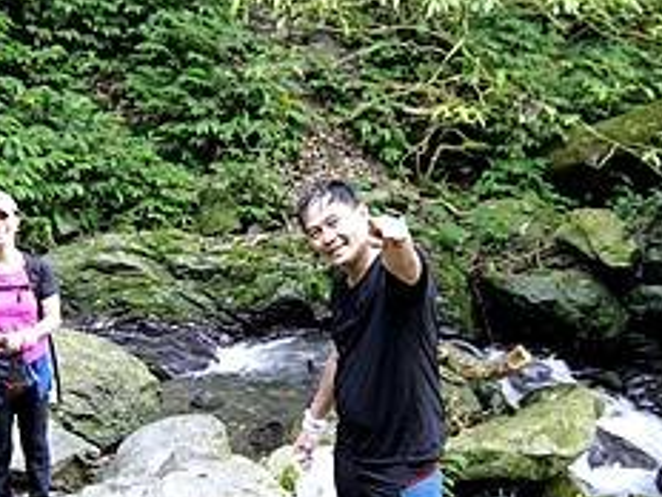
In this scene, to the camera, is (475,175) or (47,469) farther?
(475,175)

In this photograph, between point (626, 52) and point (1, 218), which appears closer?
point (1, 218)

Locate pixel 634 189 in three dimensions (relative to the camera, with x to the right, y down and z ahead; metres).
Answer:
(3.49, -0.67, 13.40)

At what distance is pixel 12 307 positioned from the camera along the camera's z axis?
536cm

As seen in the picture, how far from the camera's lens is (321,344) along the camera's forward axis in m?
10.8

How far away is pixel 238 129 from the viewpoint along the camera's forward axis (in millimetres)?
12532

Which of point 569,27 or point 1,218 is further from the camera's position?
point 569,27

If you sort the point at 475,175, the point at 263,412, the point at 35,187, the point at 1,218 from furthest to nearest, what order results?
the point at 475,175
the point at 35,187
the point at 263,412
the point at 1,218

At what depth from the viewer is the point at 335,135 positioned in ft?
43.6

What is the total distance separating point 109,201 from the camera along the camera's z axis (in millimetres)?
11764

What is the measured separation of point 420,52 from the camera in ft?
43.7

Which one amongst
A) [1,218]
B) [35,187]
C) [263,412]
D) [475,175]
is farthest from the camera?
[475,175]

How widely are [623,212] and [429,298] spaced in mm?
9493

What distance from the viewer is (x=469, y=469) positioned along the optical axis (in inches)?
292

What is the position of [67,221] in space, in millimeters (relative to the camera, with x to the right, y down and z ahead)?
(-2758, -284, 11507)

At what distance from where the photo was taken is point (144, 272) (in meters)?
10.9

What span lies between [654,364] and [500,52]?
4.08 m

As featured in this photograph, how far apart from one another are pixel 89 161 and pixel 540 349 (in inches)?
197

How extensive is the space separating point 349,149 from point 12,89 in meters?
3.92

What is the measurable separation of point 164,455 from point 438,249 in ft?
18.0

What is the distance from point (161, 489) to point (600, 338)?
257 inches

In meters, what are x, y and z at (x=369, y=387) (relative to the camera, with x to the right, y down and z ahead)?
(0.12, 0.45, 3.67)

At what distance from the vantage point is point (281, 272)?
1132 centimetres
